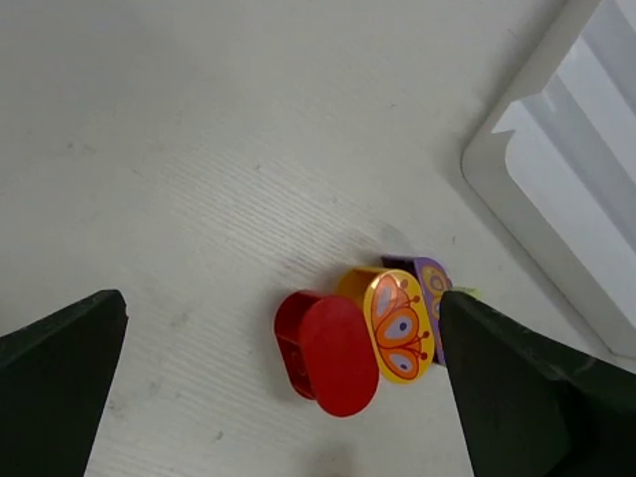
Input: Check whether point <616, 216> lies at a greater depth than point <117, 160>. Answer in JSON.
Output: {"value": true}
Input: Along the optical axis, what's the offset from point <289, 282> to point <613, 184>? Give it in cm. Answer in JSON.
Output: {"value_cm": 9.3}
Input: please estimate depth for point <109, 450>
Give it in cm. Answer in JSON.
Output: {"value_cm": 25.0}
Input: At what distance from the camera does point <427, 430> appear? Give it in cm. Answer in JSON.
Output: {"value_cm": 33.5}
Input: Find the real distance, not the image one, between point <616, 216> and point <117, 160>. Give it in cm. Answer in JSON.
Output: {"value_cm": 35.4}
Input: depth of point <583, 363>
Give it in cm. Answer in JSON.
Output: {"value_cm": 9.2}
